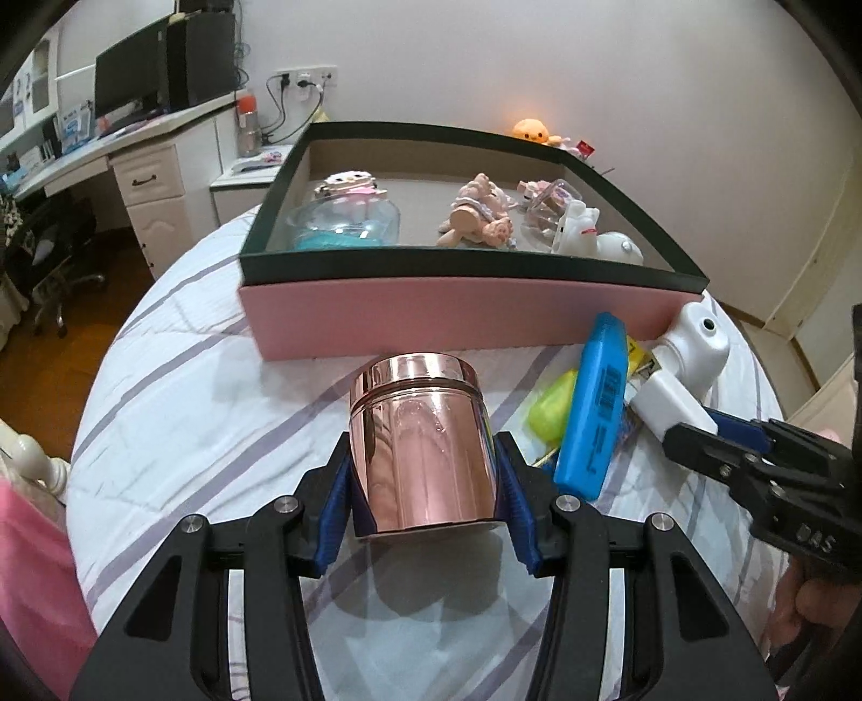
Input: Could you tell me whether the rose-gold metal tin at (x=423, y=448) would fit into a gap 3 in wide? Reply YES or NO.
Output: YES.
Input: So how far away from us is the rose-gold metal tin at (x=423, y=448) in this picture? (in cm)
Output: 8.6 cm.
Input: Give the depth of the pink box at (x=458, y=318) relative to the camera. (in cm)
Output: 15.2 cm.
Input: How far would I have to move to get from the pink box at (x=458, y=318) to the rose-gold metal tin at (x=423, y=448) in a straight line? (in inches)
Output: 3.1 in.
